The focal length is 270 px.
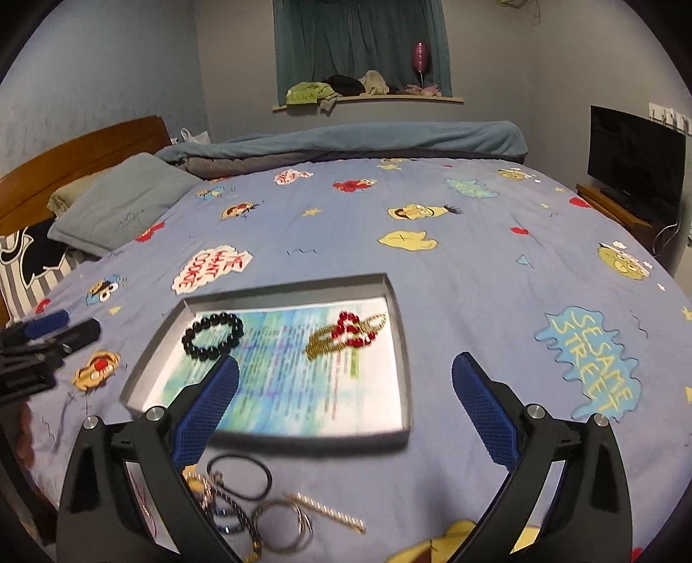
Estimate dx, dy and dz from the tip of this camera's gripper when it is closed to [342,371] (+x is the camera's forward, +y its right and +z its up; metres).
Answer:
(0.119, -0.002, -0.048)

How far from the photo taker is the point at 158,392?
239 mm

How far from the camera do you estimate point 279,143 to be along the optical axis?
1074 millimetres

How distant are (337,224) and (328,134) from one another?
2.480ft

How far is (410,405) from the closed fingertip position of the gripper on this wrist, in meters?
0.080

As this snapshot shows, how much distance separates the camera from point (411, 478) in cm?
15.1

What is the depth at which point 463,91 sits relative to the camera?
163.9cm

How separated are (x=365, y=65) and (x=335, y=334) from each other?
2.862 meters

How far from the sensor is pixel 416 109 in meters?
1.828

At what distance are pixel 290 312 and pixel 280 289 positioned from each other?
3.1 centimetres

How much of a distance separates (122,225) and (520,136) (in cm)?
161.0

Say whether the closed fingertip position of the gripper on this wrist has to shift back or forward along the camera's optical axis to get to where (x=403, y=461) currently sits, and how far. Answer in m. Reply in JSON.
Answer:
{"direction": "forward", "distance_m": 0.034}

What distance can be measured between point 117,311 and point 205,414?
49.4cm

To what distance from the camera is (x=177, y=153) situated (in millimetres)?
1104

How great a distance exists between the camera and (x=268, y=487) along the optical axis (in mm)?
159

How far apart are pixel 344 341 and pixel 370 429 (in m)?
0.107

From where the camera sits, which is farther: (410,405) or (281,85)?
(281,85)

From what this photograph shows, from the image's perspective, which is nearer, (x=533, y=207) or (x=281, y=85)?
(x=533, y=207)

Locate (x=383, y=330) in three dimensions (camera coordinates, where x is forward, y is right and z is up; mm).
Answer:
(281, 44, -50)

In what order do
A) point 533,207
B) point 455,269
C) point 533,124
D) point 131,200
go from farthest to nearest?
point 533,124 > point 131,200 > point 533,207 > point 455,269

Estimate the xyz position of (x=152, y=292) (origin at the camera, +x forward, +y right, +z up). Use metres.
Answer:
(0.415, -0.364, -0.016)

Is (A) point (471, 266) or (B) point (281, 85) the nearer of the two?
(A) point (471, 266)

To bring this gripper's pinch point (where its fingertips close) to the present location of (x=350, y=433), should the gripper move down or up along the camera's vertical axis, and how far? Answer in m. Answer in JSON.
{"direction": "down", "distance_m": 0.084}

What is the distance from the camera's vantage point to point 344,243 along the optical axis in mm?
463

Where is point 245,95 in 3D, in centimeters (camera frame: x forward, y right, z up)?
(180.0, -85.4, 166.3)

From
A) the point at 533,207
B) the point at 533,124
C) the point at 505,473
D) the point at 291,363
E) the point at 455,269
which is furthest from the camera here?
the point at 533,124

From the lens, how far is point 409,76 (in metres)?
2.064
